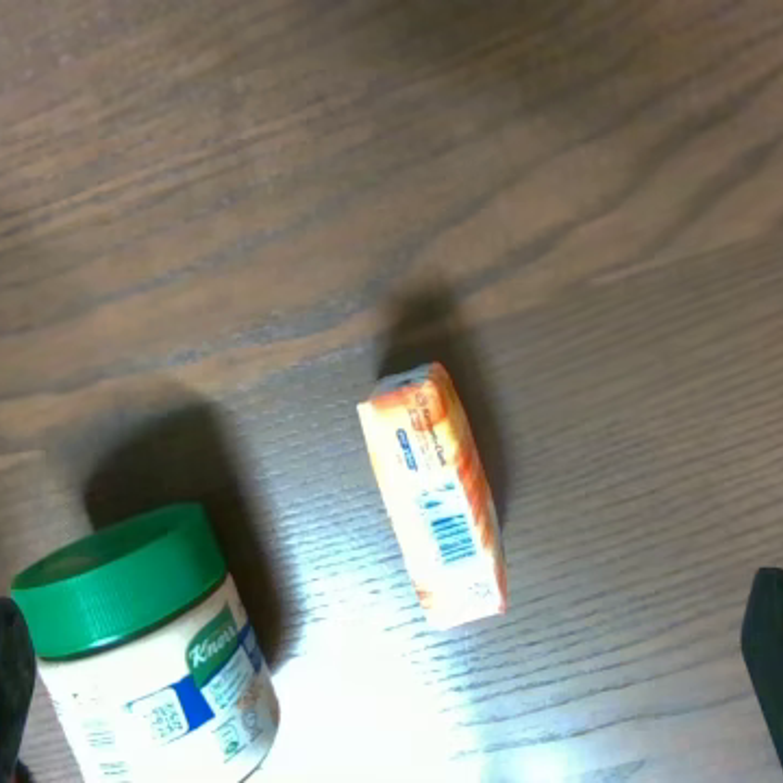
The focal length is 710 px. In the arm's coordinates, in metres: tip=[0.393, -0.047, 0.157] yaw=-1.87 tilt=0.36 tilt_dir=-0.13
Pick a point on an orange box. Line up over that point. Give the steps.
Orange box: at (436, 492)
Going straight down, the gripper lands at: (394, 478)
Error right in the picture ≈ 0.012 m
Error up in the picture ≈ -0.004 m
Picture right, in the arm's axes = (cos(yaw), sin(yaw)) = (cos(-1.87), sin(-1.87)) = (-0.295, -0.956)
Picture up, in the arm's axes = (-sin(yaw), cos(yaw)) = (0.956, -0.295)
Move = error right × picture right + error up × picture up = 0.012 × (-0.295, -0.956) + (-0.004) × (0.956, -0.295) = (-0.007, -0.010) m
Goal = tip + move = (0.393, -0.047) + (-0.007, -0.010) = (0.386, -0.057) m
Distance to move = √((-0.007)² + (-0.010)²) = 0.012 m
Lined up before the move (within 0.02 m)? 0.012 < 0.02, so yes
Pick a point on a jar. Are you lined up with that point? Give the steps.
Jar: at (151, 662)
Going straight down, the gripper lands at: (394, 478)
Error right in the picture ≈ -0.071 m
Error up in the picture ≈ -0.055 m
Picture right, in the arm's axes = (cos(yaw), sin(yaw)) = (cos(-1.87), sin(-1.87)) = (-0.295, -0.956)
Picture up, in the arm's axes = (-sin(yaw), cos(yaw)) = (0.956, -0.295)
Move = error right × picture right + error up × picture up = -0.071 × (-0.295, -0.956) + (-0.055) × (0.956, -0.295) = (-0.032, 0.084) m
Goal = tip + move = (0.393, -0.047) + (-0.032, 0.084) = (0.361, 0.037) m
Distance to move = √((-0.032)² + 0.084²) = 0.090 m
Lined up (within 0.02 m)? 0.090 ≥ 0.02, so no
